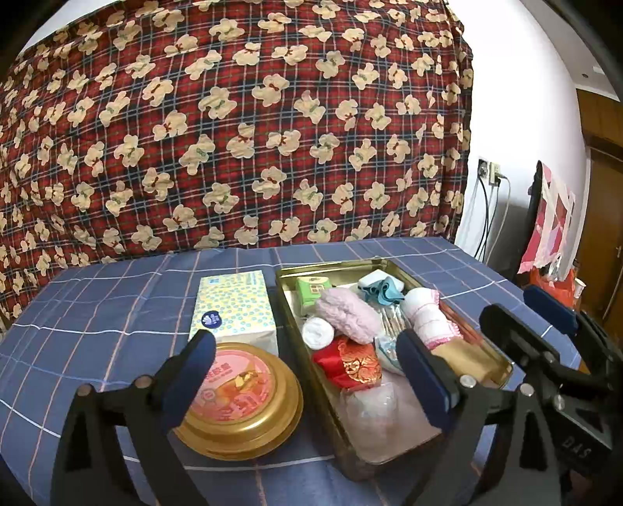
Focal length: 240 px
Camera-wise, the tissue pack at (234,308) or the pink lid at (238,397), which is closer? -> pink lid
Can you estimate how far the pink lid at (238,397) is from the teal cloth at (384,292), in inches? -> 8.0
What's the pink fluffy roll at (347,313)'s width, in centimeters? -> 3.9
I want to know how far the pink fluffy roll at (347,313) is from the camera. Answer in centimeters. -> 21.6
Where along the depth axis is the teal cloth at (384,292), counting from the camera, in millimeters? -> 277
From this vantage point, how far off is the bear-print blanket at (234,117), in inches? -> 15.4
